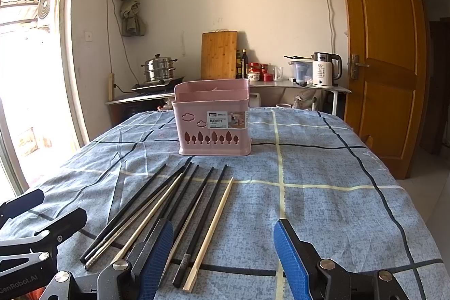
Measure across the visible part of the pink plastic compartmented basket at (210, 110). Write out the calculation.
Actual size: about 14.0 cm
Edges: (175, 119), (247, 116)
Apparent size = sqrt((247 - 175)^2 + (119 - 116)^2) = 72 px
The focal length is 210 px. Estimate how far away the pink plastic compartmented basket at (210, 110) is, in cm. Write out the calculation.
Depth = focal length * actual size / apparent size = 210 * 14.0 / 72 = 40.8 cm
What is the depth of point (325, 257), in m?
0.184
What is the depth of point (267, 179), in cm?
32.4
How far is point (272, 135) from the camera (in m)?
0.481
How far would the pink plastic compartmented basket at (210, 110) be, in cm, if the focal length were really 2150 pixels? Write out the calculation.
Depth = focal length * actual size / apparent size = 2150 * 14.0 / 72 = 418.1 cm
